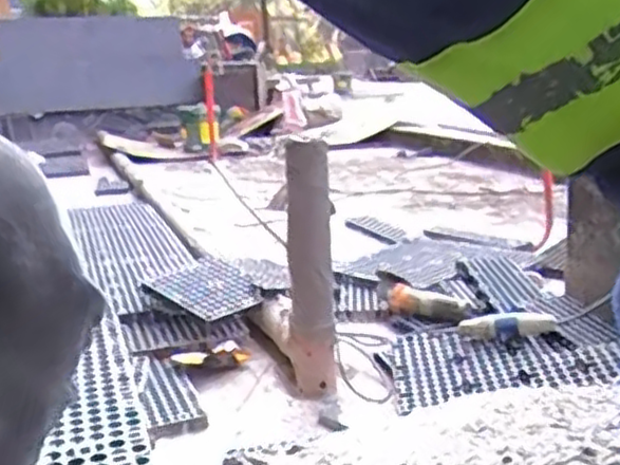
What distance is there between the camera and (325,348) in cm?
170.6

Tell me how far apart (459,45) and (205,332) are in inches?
70.97

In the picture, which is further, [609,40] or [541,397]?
[541,397]

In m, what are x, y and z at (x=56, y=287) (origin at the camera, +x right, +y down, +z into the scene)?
(-0.078, 0.017, 0.237)

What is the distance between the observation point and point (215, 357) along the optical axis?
187.7 centimetres

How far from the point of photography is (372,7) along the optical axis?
19.6 cm

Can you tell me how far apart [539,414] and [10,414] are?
0.710ft

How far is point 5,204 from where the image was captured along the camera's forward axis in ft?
0.757

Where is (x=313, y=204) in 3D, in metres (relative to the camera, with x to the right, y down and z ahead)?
(0.007, -0.062, 1.696)

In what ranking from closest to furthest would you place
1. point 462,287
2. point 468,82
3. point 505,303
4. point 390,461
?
point 468,82 < point 390,461 < point 505,303 < point 462,287

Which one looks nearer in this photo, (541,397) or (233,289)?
(541,397)

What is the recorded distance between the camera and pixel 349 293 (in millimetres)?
2319

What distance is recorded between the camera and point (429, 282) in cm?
240.6

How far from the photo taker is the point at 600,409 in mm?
333

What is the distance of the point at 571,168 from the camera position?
0.201 metres

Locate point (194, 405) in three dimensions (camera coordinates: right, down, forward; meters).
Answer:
(-0.247, 0.371, 1.644)

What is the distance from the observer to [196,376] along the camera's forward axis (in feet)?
6.000

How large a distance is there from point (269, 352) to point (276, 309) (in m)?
0.124

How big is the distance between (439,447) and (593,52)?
0.617 feet

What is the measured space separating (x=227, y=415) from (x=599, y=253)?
0.951 meters

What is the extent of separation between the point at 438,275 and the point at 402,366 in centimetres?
73.9

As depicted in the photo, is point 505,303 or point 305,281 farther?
point 505,303

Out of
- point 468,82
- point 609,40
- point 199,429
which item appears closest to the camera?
point 609,40
